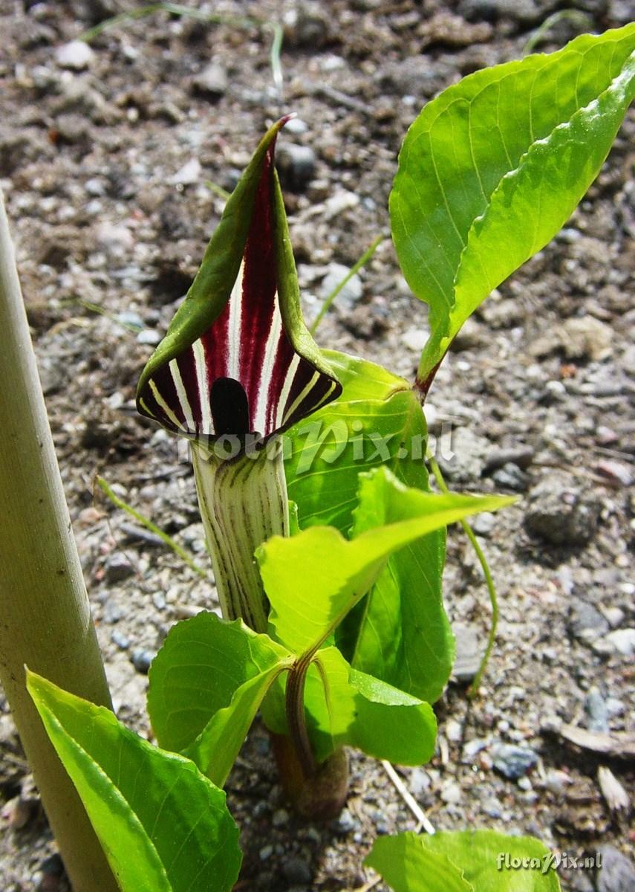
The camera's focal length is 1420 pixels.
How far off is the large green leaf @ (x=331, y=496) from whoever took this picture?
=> About 32.4 cm from the camera.
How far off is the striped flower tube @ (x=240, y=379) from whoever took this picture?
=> About 29.6 cm from the camera.
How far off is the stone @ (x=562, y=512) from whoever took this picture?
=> About 42.6 cm from the camera.
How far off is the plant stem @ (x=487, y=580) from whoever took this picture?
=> About 34.8 cm from the camera.
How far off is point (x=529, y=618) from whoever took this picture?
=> About 41.1 cm from the camera.
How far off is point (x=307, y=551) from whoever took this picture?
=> About 24.5 cm from the camera.
